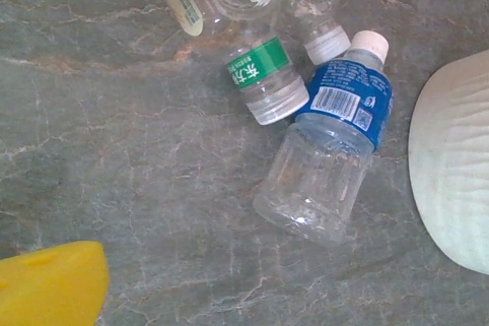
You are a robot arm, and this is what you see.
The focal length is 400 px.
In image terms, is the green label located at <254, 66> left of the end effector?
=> Yes.
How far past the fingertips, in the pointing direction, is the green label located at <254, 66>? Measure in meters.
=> About 0.165 meters.
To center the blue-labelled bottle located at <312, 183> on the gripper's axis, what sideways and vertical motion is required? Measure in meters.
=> 0.008 meters to the right / 0.087 meters down.
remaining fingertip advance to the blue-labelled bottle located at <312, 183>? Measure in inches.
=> About 5.6 inches.
